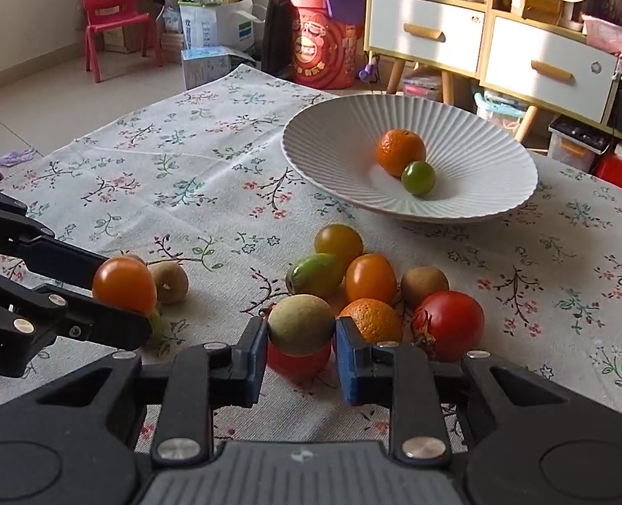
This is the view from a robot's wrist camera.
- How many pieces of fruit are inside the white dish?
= There are two pieces of fruit in the white dish.
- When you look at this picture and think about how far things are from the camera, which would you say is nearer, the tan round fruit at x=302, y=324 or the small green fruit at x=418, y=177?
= tan round fruit
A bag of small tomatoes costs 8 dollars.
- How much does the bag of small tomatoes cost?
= 8 dollars
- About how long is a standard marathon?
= A standard marathon is about 42.2 kilometers long.
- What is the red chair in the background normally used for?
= It is normally used for sitting on.
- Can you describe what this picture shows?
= A black gripper holds a tan round fruit above a flowery tablecloth, with more small fruits and a white ribbed dish nearby.
